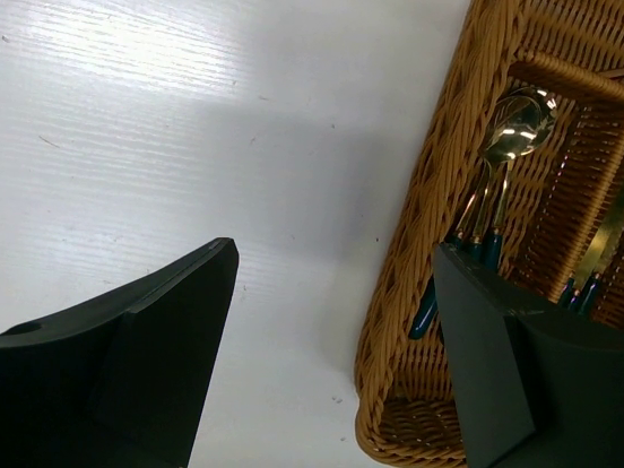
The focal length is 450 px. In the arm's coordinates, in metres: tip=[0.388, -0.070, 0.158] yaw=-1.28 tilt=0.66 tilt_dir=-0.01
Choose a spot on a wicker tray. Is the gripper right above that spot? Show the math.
Wicker tray: at (577, 1)
Going straight down, the gripper lands at: (291, 171)
Error right in the image: about 0.185 m
Error up in the image: about 0.108 m
Image right, in the arm's axes = (cos(yaw), sin(yaw)) = (cos(-1.28), sin(-1.28)) = (0.287, -0.958)
Image up, in the arm's axes = (-sin(yaw), cos(yaw)) = (0.958, 0.287)
Move = error right * image right + error up * image up = 0.185 * (0.287, -0.958) + 0.108 * (0.958, 0.287) = (0.157, -0.146) m
New position = tip + move = (0.388, -0.070) + (0.157, -0.146) = (0.545, -0.216) m
Length of the move = sqrt(0.157^2 + (-0.146)^2) = 0.214 m
Lined up (within 0.02 m)? 0.214 >= 0.02, so no
